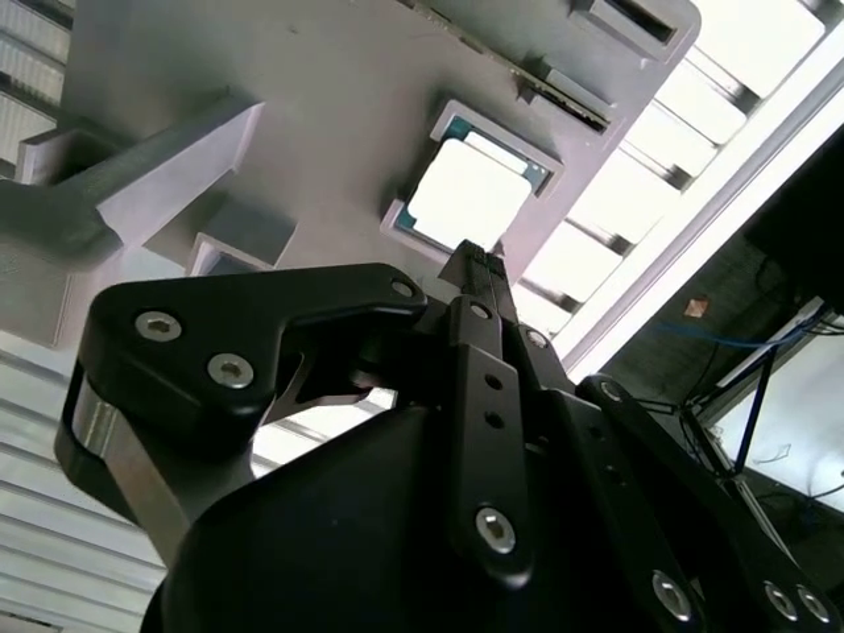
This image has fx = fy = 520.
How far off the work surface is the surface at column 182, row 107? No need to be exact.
It's 0 inches up.
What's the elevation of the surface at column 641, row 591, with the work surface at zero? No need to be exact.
Its height is 8 inches.
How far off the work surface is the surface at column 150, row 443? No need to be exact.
Its height is 7 inches.
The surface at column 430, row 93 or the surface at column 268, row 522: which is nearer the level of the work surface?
It's the surface at column 430, row 93.
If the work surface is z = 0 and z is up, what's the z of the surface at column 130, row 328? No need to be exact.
Its height is 7 inches.
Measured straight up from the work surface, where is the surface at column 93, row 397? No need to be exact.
It's 7 inches up.
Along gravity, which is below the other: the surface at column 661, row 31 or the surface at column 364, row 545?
It's the surface at column 661, row 31.
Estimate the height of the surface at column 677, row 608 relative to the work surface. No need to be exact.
Its height is 8 inches.
